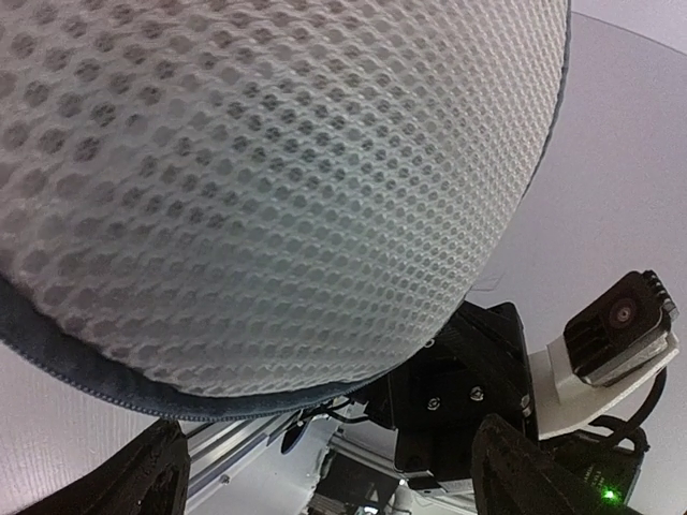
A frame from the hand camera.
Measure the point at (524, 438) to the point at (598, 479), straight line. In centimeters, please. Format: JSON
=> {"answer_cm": 14.4}
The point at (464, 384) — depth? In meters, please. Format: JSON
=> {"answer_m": 0.151}
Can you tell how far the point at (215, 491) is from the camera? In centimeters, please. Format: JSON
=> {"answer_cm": 31.3}
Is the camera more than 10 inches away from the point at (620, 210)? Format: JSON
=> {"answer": true}
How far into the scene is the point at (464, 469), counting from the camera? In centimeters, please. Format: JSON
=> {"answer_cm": 14.2}
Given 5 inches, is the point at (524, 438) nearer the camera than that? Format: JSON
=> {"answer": true}
